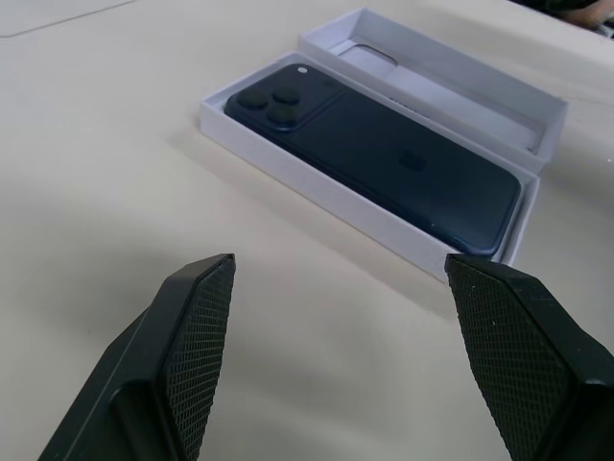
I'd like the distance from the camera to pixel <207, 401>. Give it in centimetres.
about 7.7 cm

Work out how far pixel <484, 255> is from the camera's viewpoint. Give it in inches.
about 6.8 in

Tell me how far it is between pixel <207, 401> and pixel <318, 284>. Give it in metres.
about 0.090 m

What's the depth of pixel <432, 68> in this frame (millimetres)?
about 305 mm

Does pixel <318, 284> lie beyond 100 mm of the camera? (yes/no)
yes

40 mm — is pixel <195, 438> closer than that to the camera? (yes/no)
no

